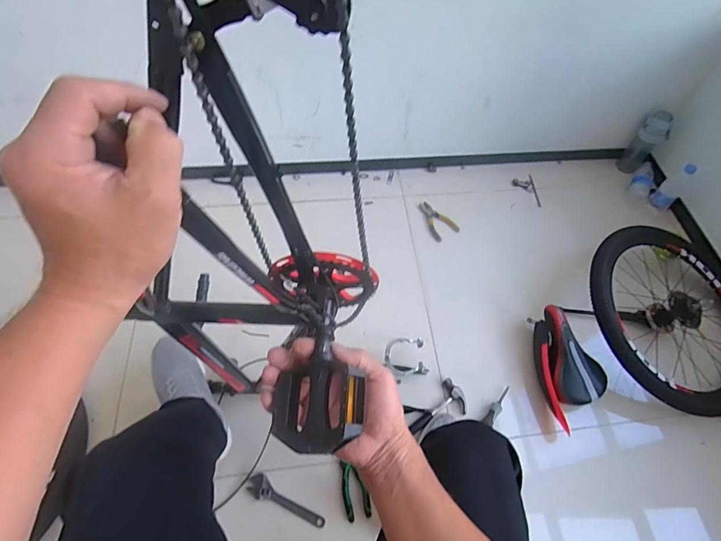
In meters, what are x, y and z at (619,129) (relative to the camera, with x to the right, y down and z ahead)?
(0.849, -0.459, 1.280)

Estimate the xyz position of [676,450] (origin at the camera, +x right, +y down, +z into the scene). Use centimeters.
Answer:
(125.4, 71.2, 154.2)

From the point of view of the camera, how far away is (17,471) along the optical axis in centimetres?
21.3

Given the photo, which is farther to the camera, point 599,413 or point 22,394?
point 599,413

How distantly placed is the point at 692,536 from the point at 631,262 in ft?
3.967

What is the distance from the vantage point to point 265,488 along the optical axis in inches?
35.91

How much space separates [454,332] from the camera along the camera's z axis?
111.5 centimetres

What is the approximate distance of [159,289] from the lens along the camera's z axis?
566 mm

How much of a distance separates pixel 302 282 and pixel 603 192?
3.956 feet

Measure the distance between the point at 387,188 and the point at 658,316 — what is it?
868 millimetres

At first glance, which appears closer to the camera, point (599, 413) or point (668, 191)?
point (668, 191)

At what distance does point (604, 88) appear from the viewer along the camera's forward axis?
1.149 m

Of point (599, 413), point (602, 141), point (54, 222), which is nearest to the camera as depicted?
point (54, 222)

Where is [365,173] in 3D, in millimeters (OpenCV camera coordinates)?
(19, -331, 1381)

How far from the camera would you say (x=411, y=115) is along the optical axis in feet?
3.909

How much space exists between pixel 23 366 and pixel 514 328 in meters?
1.090

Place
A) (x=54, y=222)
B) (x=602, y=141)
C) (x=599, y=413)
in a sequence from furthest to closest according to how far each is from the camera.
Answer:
(x=599, y=413), (x=602, y=141), (x=54, y=222)

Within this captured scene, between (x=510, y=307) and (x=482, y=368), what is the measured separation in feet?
0.674

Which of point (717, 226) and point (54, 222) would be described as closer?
point (54, 222)

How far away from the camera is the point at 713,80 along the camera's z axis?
1.095 meters

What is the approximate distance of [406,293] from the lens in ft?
3.876

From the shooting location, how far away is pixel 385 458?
15.91 inches

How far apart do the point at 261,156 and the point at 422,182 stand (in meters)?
1.018
